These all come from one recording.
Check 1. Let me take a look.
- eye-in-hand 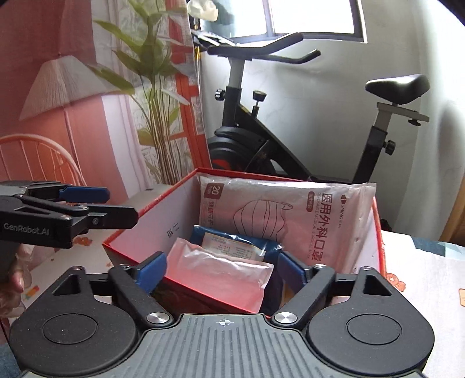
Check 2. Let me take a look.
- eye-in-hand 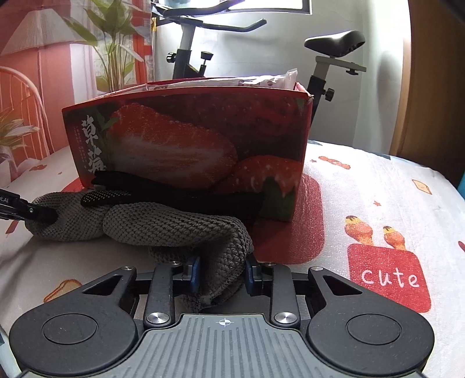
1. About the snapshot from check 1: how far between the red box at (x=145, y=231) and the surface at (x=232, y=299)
14.9 centimetres.
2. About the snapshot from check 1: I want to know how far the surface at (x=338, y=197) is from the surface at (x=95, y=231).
52.1 centimetres.
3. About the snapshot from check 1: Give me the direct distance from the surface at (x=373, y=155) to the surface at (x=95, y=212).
79.5 centimetres.
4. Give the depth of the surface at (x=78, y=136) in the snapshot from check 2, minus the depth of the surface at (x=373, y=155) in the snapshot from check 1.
-38.3 centimetres.
